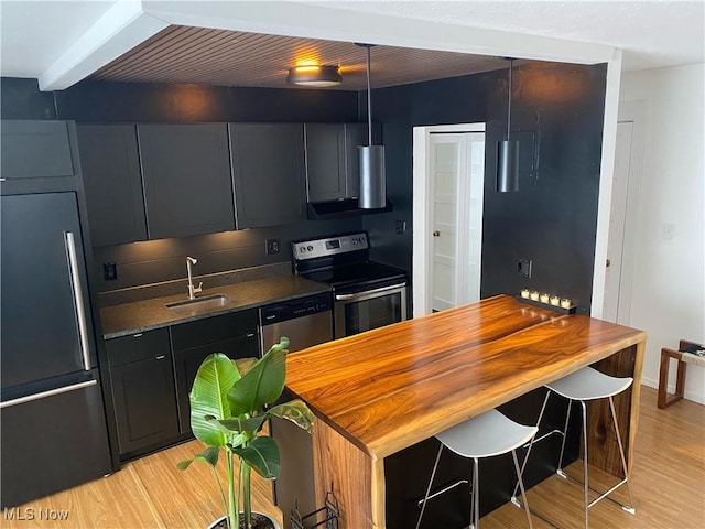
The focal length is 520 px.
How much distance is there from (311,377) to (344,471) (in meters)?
0.44

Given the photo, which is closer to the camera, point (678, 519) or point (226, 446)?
point (226, 446)

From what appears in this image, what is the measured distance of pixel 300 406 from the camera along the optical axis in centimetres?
184

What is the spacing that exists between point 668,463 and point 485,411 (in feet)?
5.93

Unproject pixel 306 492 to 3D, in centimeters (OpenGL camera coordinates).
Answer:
(-20, -99, -226)

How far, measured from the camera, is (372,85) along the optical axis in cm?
424

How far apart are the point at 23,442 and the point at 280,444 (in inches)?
60.4

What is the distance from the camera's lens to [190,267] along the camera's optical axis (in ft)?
12.5

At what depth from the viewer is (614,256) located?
13.5 feet

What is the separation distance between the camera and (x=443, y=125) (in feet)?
13.0

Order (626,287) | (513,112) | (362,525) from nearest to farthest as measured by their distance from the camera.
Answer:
(362,525), (513,112), (626,287)

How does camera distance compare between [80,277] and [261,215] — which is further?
[261,215]

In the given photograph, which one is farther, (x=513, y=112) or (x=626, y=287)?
(x=626, y=287)

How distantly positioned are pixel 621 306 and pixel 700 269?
64 cm

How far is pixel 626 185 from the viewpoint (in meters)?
3.95

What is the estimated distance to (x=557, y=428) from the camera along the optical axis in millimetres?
3086

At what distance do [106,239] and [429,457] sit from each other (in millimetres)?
2353

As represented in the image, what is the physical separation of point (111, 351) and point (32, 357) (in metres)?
0.42

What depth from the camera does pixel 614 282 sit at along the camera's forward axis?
4152 millimetres

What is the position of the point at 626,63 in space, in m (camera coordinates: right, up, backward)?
(1.74, 1.27, -3.31)

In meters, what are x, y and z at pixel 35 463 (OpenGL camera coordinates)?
(-1.77, -1.11, -2.91)

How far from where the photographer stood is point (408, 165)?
169 inches

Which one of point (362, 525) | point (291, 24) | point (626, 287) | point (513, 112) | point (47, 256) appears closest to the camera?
point (291, 24)
